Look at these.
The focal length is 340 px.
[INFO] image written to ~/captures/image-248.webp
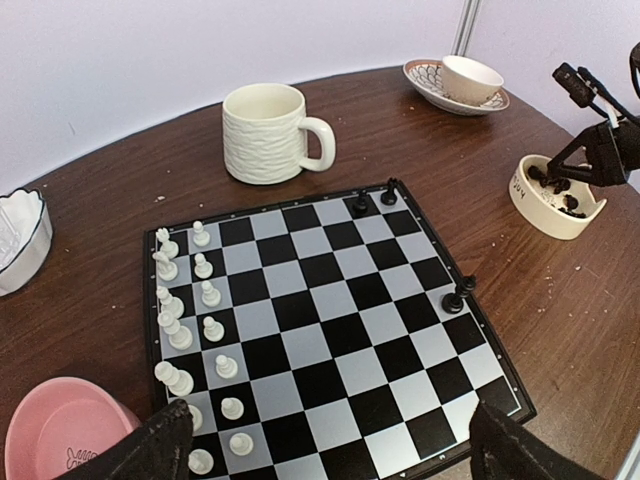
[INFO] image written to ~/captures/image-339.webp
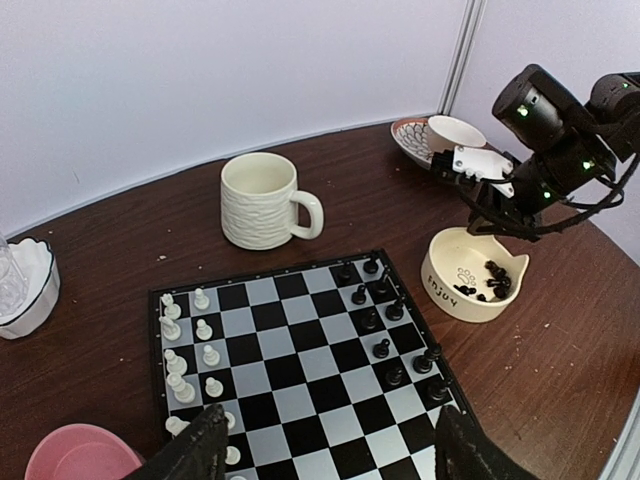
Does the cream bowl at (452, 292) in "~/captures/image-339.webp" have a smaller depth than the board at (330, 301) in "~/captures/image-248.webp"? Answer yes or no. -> No.
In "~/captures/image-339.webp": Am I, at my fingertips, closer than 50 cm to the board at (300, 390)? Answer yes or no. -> Yes.
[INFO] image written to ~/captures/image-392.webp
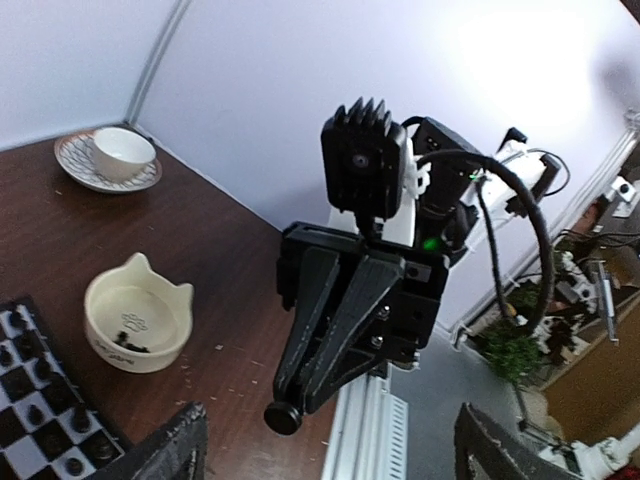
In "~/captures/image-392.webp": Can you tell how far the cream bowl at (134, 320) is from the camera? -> 34.6 cm.
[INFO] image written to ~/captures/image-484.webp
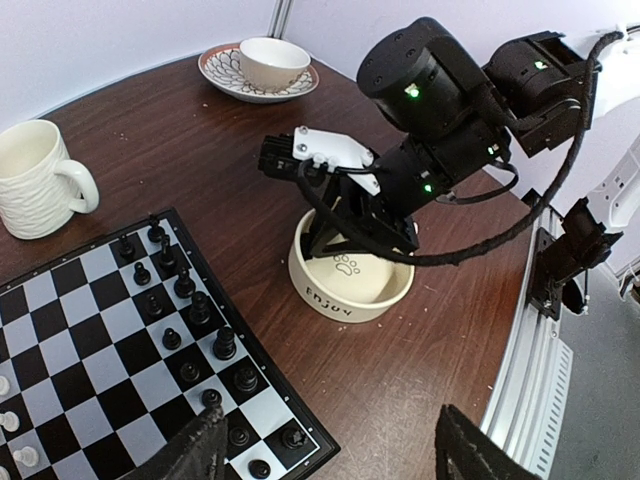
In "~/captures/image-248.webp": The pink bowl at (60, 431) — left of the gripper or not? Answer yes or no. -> Yes.
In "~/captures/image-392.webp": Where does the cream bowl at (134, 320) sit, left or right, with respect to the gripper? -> Left.
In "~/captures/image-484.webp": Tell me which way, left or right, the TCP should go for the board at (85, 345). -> Left.
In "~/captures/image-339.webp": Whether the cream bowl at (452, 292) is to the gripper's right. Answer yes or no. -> Yes.
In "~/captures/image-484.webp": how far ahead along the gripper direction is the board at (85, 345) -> 10.0 cm.
